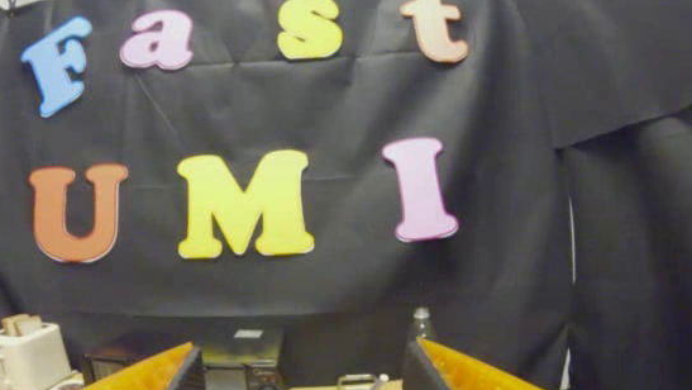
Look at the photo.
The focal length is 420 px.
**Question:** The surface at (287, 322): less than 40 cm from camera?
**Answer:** no

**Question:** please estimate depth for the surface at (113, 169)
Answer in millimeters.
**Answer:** 1016 mm

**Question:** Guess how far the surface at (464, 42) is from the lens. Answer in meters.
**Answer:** 1.268 m

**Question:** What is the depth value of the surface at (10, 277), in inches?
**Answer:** 32.9 in

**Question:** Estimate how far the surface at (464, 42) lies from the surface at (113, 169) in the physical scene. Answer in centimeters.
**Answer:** 121.8 cm

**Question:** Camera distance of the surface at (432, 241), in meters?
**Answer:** 1.093 m

